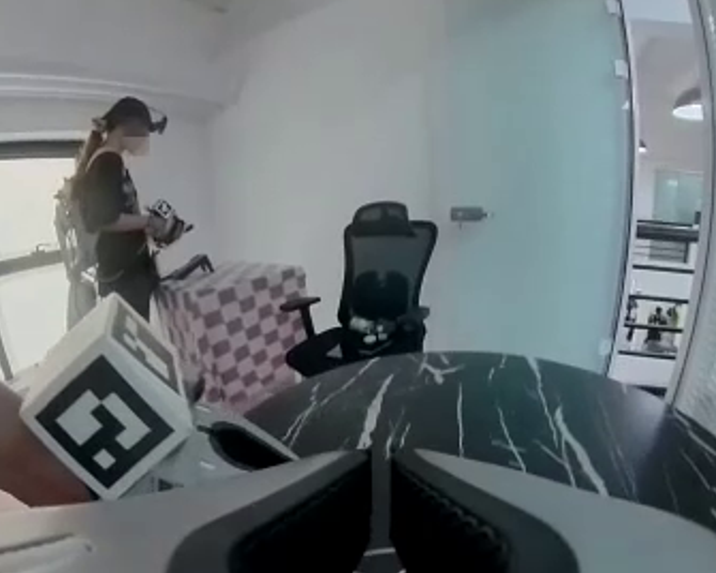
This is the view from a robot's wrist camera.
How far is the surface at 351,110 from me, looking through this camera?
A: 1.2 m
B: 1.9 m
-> B
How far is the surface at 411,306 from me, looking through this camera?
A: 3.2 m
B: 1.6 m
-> B
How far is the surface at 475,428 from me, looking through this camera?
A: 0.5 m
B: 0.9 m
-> A
